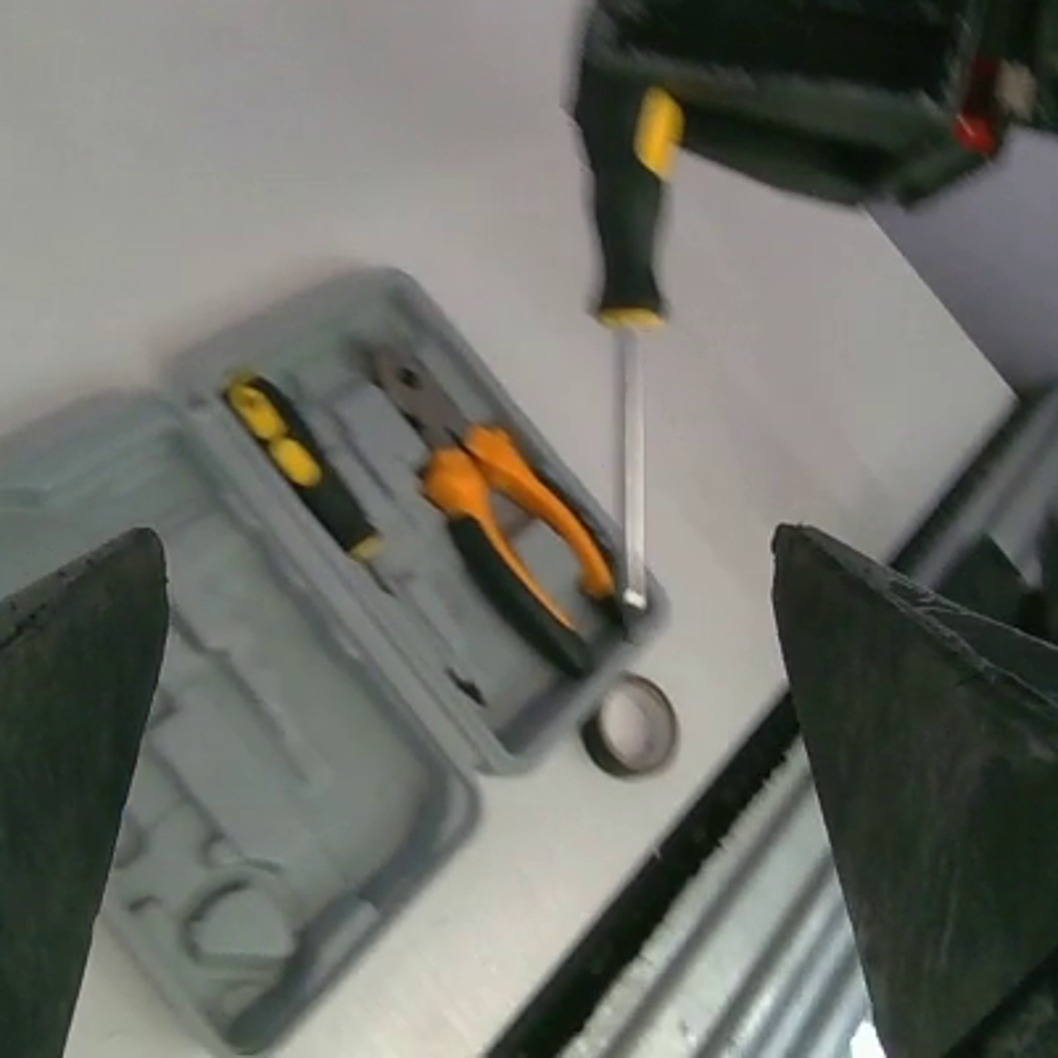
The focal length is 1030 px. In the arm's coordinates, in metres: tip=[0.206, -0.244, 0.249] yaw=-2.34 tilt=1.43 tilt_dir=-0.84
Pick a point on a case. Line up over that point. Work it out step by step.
Case: at (312, 753)
Going straight down, the gripper lands at: (135, 817)
Offset right in the image: about 0.056 m
Offset up in the image: about 0.026 m
Image right, in the arm's axes = (cos(yaw), sin(yaw)) = (cos(-2.34), sin(-2.34)) = (-0.696, -0.718)
Image up, in the arm's axes = (-sin(yaw), cos(yaw)) = (0.718, -0.696)
Move = offset right * image right + offset up * image up = 0.056 * (-0.696, -0.718) + 0.026 * (0.718, -0.696) = (-0.020, -0.058) m
New position = tip + move = (0.206, -0.244) + (-0.020, -0.058) = (0.186, -0.302) m
Distance to move = sqrt((-0.020)^2 + (-0.058)^2) = 0.061 m
Already lined up (within 0.02 m)? 0.061 >= 0.02, so no
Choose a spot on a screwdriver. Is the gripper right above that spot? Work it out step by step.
Screwdriver: at (629, 122)
Going straight down, the gripper lands at: (135, 817)
Offset right in the image: about 0.047 m
Offset up in the image: about 0.122 m
Image right, in the arm's axes = (cos(yaw), sin(yaw)) = (cos(-2.34), sin(-2.34)) = (-0.696, -0.718)
Image up, in the arm's axes = (-sin(yaw), cos(yaw)) = (0.718, -0.696)
Move = offset right * image right + offset up * image up = 0.047 * (-0.696, -0.718) + 0.122 * (0.718, -0.696) = (0.055, -0.119) m
New position = tip + move = (0.206, -0.244) + (0.055, -0.119) = (0.261, -0.363) m
Distance to move = sqrt(0.055^2 + (-0.119)^2) = 0.131 m
Lined up (within 0.02 m)? 0.131 >= 0.02, so no
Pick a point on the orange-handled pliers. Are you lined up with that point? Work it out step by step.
Orange-handled pliers: at (478, 463)
Going straight down, the gripper lands at: (135, 817)
Offset right in the image: about 0.114 m
Offset up in the image: about 0.149 m
Image right, in the arm's axes = (cos(yaw), sin(yaw)) = (cos(-2.34), sin(-2.34)) = (-0.696, -0.718)
Image up, in the arm's axes = (-sin(yaw), cos(yaw)) = (0.718, -0.696)
Move = offset right * image right + offset up * image up = 0.114 * (-0.696, -0.718) + 0.149 * (0.718, -0.696) = (0.028, -0.186) m
New position = tip + move = (0.206, -0.244) + (0.028, -0.186) = (0.234, -0.430) m
Distance to move = sqrt(0.028^2 + (-0.186)^2) = 0.188 m
Lined up (within 0.02 m)? 0.188 >= 0.02, so no
